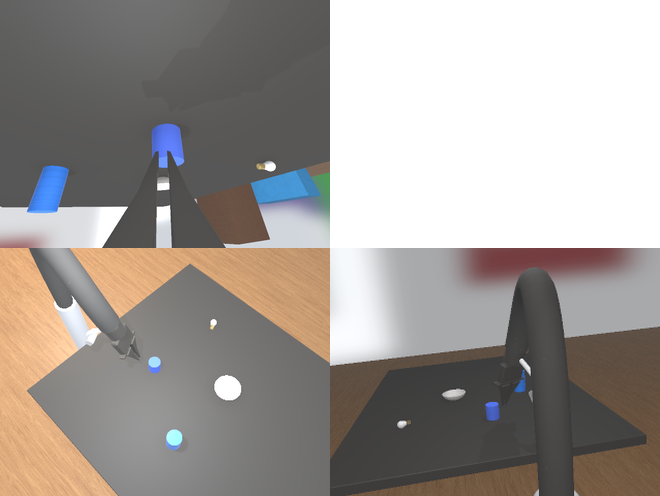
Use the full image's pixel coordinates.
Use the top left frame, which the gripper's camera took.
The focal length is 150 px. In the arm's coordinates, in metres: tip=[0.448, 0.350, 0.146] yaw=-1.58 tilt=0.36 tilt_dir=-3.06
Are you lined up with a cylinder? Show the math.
Cylinder: pixel (167, 142)
Going straight down, the gripper lands at: (160, 109)
Error right in the image ≈ 0.006 m
Error up in the image ≈ -0.033 m
Image right, in the arm's axes = (cos(yaw), sin(yaw)) = (cos(-1.58), sin(-1.58)) = (-0.009, -1.000)
Image up, in the arm's axes = (-sin(yaw), cos(yaw)) = (1.000, -0.009)
Move = error right * image right + error up * image up = 0.006 * (-0.009, -1.000) + (-0.033) * (1.000, -0.009) = (-0.033, -0.006) m
Target = tip + move = (0.448, 0.350) + (-0.033, -0.006) = (0.415, 0.344) m
Length of the move = sqrt((-0.033)^2 + (-0.006)^2) = 0.034 m
Lined up (within 0.02 m)? 0.034 >= 0.02, so no
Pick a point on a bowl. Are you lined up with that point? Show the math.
Bowl: pixel (163, 185)
Going straight down, the gripper lands at: (160, 109)
Error right in the image ≈ -0.009 m
Error up in the image ≈ -0.367 m
Image right, in the arm's axes = (cos(yaw), sin(yaw)) = (cos(-1.58), sin(-1.58)) = (-0.009, -1.000)
Image up, in the arm's axes = (-sin(yaw), cos(yaw)) = (1.000, -0.009)
Move = error right * image right + error up * image up = -0.009 * (-0.009, -1.000) + (-0.367) * (1.000, -0.009) = (-0.367, 0.012) m
Target = tip + move = (0.448, 0.350) + (-0.367, 0.012) = (0.081, 0.362) m
Length of the move = sqrt((-0.367)^2 + 0.012^2) = 0.367 m
Lined up (within 0.02 m)? 0.367 >= 0.02, so no
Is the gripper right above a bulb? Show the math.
Bulb: pixel (267, 166)
Going straight down, the gripper lands at: (160, 109)
Error right in the image ≈ 0.245 m
Error up in the image ≈ -0.220 m
Image right, in the arm's axes = (cos(yaw), sin(yaw)) = (cos(-1.58), sin(-1.58)) = (-0.009, -1.000)
Image up, in the arm's axes = (-sin(yaw), cos(yaw)) = (1.000, -0.009)
Move = error right * image right + error up * image up = 0.245 * (-0.009, -1.000) + (-0.220) * (1.000, -0.009) = (-0.222, -0.243) m
Target = tip + move = (0.448, 0.350) + (-0.222, -0.243) = (0.226, 0.107) m
Length of the move = sqrt((-0.222)^2 + (-0.243)^2) = 0.329 m
Lined up (within 0.02 m)? 0.329 >= 0.02, so no
